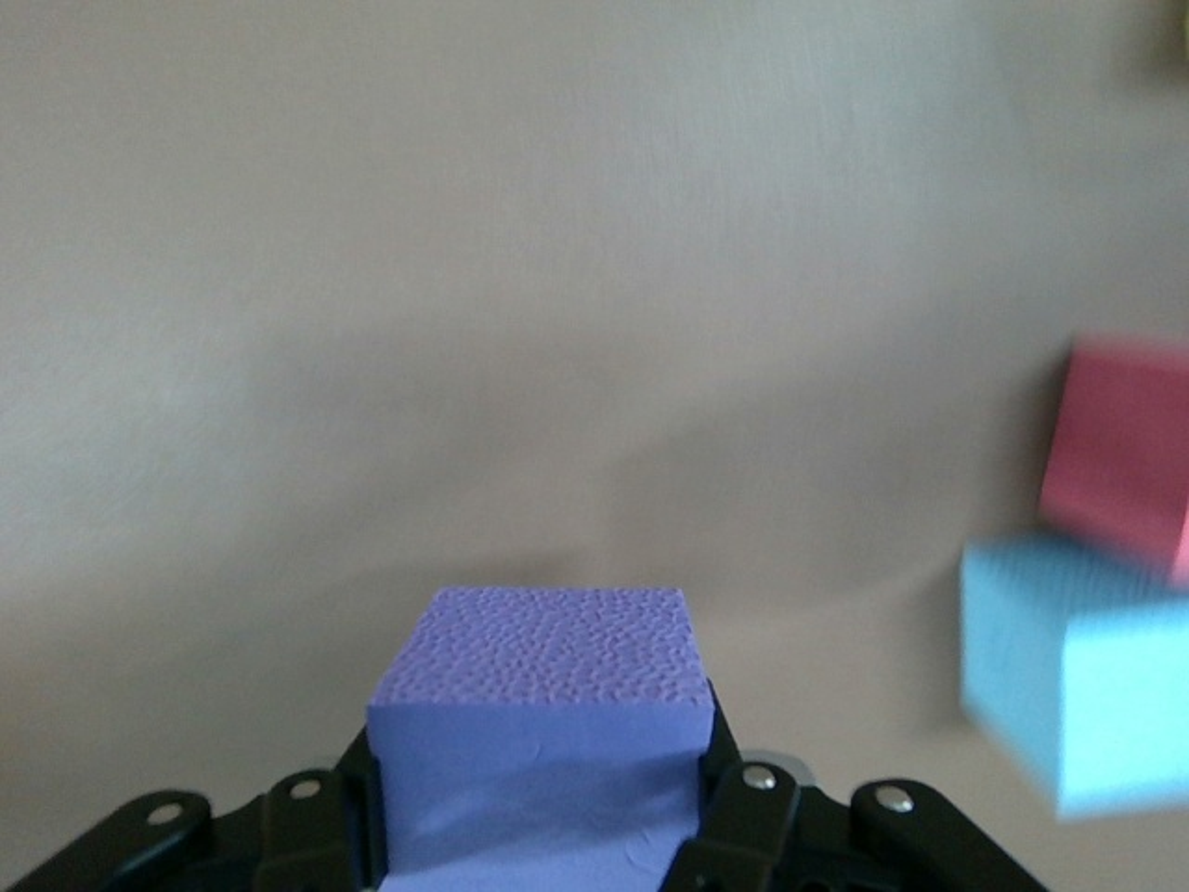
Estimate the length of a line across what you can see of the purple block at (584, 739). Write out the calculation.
Physical size ≈ 5.8 cm
Edge pixels: (372, 739), (706, 739)
Size in the image = 706 − 372 = 334 px
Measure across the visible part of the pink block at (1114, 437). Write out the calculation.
Physical size ≈ 6.7 cm
Edge pixels: (1114, 339), (1114, 550)
Size in the image = 550 − 339 = 211 px
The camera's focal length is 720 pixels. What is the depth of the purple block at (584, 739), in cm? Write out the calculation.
Depth = focal length × physical size ÷ size in the image = 720 × 5.8 ÷ 334 = 12.5 cm
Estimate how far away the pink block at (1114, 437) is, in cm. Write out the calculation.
Depth = focal length × physical size ÷ size in the image = 720 × 6.7 ÷ 211 = 22.9 cm
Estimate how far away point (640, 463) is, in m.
0.245
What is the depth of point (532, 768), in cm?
12.6
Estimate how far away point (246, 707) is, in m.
0.263
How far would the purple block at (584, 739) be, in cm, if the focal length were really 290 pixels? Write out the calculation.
Depth = focal length × physical size ÷ size in the image = 290 × 5.8 ÷ 334 = 5.0 cm
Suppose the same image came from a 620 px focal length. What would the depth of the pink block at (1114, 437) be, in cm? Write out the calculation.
Depth = focal length × physical size ÷ size in the image = 620 × 6.7 ÷ 211 = 19.7 cm
